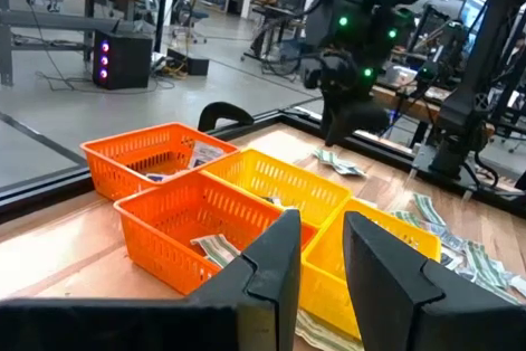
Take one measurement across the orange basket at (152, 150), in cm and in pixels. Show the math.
True size ≈ 15.4 cm
Edge pixels: (91, 174), (206, 135)
Size in the image = √((206 - 91)² + (174 - 135)²) = 121 px
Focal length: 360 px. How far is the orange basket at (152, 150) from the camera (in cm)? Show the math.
Distance from the camera = focal length · true size / size in the image = 360 · 15.4 / 121 = 45.8 cm
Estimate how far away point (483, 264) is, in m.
0.47
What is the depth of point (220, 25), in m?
4.57
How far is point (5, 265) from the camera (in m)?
0.29
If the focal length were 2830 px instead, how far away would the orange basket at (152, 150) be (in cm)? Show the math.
Distance from the camera = focal length · true size / size in the image = 2830 · 15.4 / 121 = 360.2 cm
